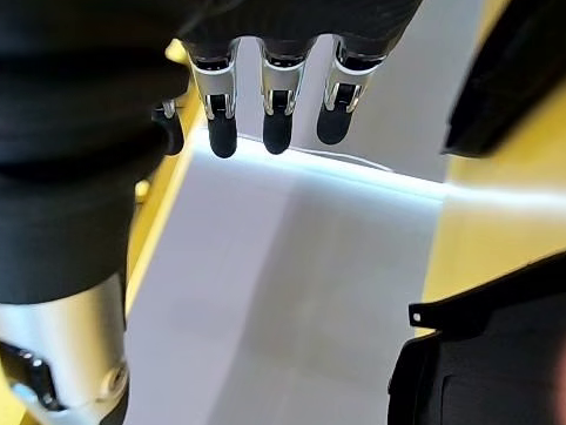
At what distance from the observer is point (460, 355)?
0.22 m

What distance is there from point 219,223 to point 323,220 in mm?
218

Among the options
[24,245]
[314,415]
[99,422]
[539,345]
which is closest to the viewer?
[24,245]

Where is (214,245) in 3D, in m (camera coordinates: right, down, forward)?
(-0.143, 0.070, 0.759)

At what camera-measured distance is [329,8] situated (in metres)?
0.08

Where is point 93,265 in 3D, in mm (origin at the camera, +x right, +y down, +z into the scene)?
(-35, 10, 67)

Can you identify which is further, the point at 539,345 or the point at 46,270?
the point at 539,345

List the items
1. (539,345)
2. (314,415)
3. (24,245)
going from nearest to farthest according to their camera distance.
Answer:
1. (24,245)
2. (539,345)
3. (314,415)

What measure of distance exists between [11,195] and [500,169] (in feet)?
1.53

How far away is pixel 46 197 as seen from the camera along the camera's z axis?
0.178 feet

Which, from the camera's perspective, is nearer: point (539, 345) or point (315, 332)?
point (539, 345)

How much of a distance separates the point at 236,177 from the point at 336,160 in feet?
0.72

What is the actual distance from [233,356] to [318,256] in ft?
0.82

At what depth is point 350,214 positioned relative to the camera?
765 millimetres

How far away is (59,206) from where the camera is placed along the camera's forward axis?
5.6 centimetres

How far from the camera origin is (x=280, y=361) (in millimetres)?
677

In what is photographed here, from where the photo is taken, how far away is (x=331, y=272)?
72.6 centimetres

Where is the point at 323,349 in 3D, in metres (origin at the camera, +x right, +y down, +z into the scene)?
(0.073, 0.250, 0.679)

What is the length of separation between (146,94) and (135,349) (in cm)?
75.4

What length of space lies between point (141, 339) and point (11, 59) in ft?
2.48

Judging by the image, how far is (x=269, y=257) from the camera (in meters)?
0.74

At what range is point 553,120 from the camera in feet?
1.10

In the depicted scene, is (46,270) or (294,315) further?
(294,315)
